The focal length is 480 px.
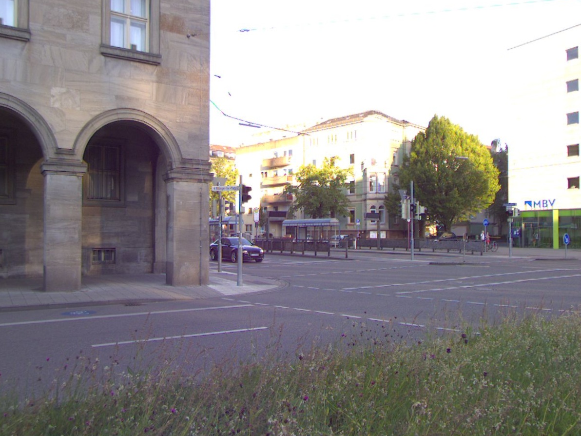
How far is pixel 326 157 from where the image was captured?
207ft

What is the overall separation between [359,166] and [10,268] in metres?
54.2

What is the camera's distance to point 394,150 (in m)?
67.6

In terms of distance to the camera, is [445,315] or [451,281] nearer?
[445,315]

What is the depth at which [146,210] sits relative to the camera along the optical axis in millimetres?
17516

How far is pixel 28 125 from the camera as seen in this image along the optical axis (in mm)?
12773

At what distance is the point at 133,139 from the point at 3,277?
6288mm

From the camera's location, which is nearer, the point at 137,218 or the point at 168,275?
the point at 168,275

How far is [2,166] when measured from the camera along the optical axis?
15.1 m

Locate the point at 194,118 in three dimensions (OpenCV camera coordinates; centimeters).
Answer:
(-306, -301, 1501)

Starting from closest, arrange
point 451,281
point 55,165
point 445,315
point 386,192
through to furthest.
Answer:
point 445,315 < point 55,165 < point 451,281 < point 386,192

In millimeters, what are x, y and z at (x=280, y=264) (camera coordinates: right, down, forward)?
(-527, 2252, 24116)

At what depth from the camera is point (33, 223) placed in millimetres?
15354

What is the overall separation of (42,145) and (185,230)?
4.65 meters

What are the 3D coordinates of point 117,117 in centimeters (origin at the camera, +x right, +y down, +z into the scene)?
(-512, -286, 1387)

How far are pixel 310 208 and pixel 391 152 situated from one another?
547 inches

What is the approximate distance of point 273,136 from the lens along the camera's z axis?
76183 mm

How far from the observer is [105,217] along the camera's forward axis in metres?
16.7

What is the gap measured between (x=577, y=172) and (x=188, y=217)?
50.4m

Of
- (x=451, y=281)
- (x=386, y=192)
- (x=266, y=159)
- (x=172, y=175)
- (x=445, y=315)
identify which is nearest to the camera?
(x=445, y=315)

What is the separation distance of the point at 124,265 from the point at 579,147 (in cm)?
5126

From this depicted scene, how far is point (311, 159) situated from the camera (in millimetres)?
74433

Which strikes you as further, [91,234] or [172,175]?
[91,234]
